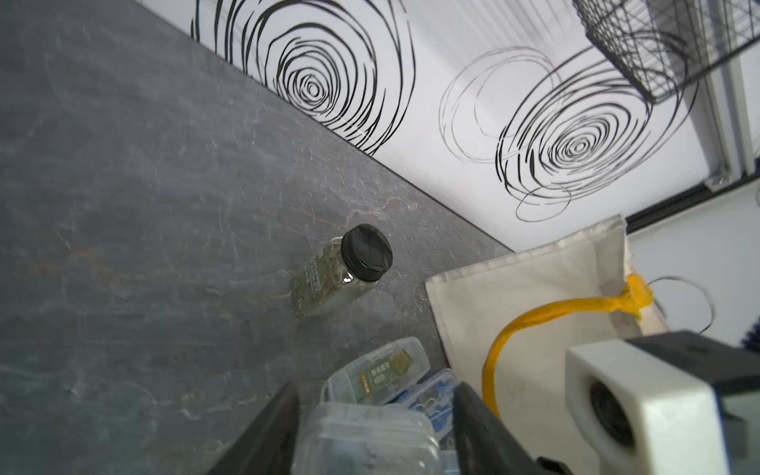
Q1. The herb jar located at (346,268): left or right of the hand?
A1. Left

Q2. What distance along the pointing axis separates the jaws from the yellow handle located at (634,297)?
A2. Approx. 5.0 inches

Q3. Find the depth of the herb jar located at (346,268).
A3. Approx. 7.8 inches

